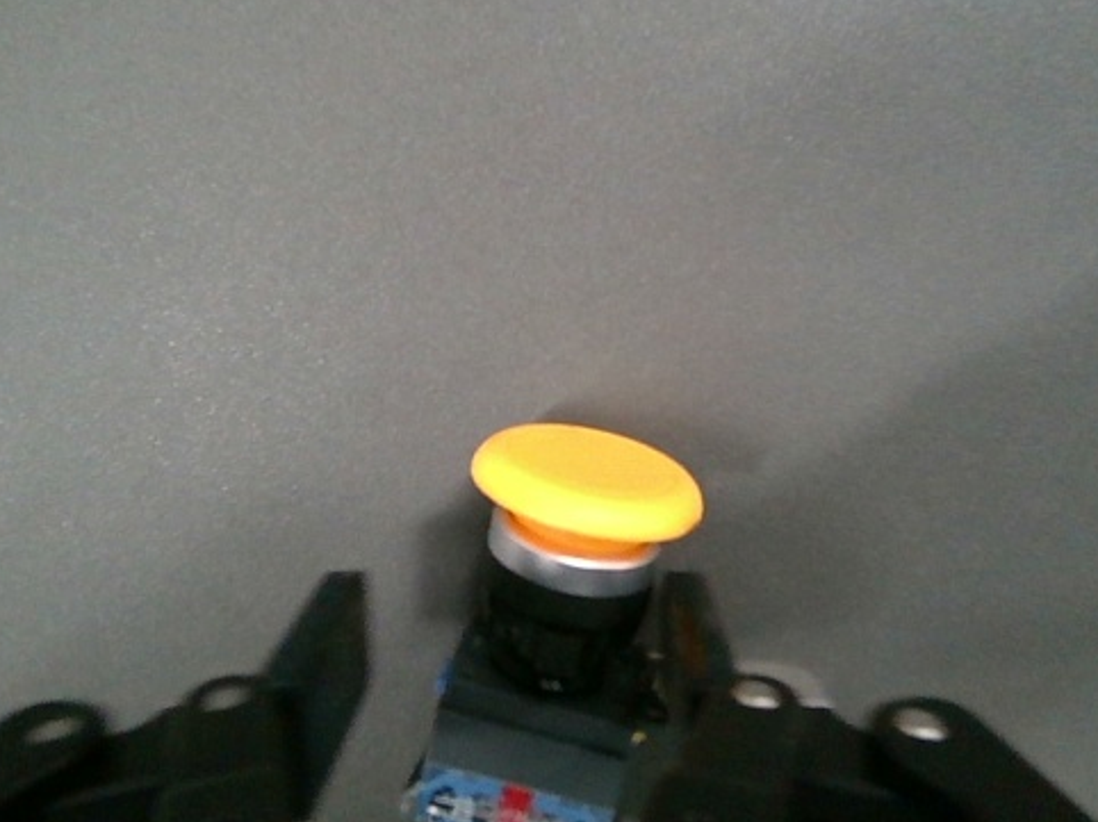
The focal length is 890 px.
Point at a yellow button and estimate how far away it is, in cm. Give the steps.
Position in the image: (584, 486)
Edges: (475, 478), (699, 503)
Size in pixels = √((699 − 475)² + (503 − 478)²) = 225 px
True size ≈ 3.7 cm
Distance from the camera = focal length × true size / size in pixels = 890 × 3.7 / 225 = 14.6 cm
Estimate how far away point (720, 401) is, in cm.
16.5
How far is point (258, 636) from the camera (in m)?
0.177
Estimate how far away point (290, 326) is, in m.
0.170
